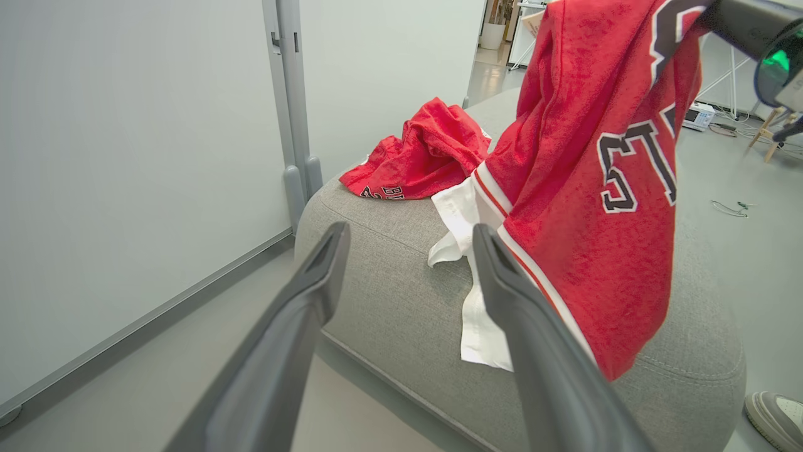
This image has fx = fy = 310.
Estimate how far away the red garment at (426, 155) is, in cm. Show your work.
Physical span ~ 16.1 cm
Edges: (378, 198), (471, 117)
Span in pixels = sqrt((471 - 378)**2 + (198 - 117)**2) = 123 px
Depth = focal length * physical span / span in pixels = 310 * 16.1 / 123 = 40.6 cm
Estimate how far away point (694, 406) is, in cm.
25.0
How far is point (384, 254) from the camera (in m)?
0.370
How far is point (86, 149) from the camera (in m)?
0.383
